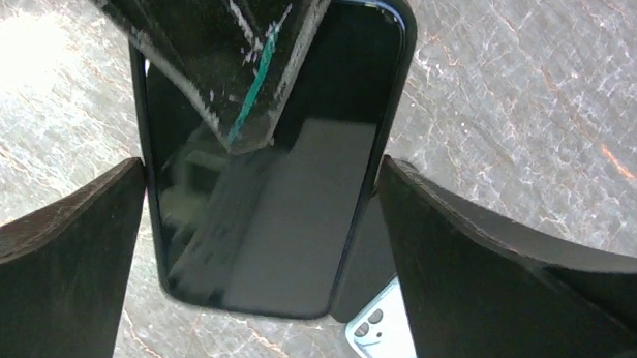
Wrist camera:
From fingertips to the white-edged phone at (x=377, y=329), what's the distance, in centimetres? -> 33.5
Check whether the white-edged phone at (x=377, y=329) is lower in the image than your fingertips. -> yes
